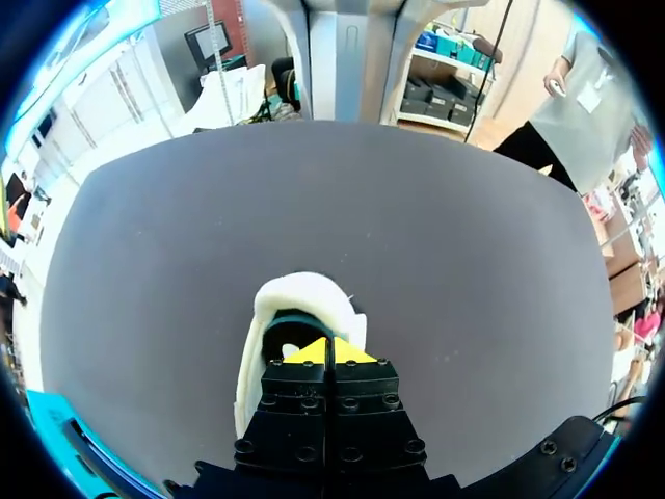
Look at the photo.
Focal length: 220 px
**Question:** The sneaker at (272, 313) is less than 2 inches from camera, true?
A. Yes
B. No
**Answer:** B

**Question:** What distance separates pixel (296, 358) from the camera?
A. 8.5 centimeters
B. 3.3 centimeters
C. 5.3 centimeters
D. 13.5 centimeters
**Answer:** A

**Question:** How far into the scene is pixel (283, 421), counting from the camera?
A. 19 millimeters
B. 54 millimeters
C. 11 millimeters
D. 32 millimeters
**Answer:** B

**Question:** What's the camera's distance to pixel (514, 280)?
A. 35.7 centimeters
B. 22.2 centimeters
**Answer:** B

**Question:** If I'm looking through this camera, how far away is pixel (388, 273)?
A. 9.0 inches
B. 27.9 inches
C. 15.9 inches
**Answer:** A

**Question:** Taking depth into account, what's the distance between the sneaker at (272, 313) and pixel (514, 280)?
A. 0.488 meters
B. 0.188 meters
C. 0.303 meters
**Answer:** C

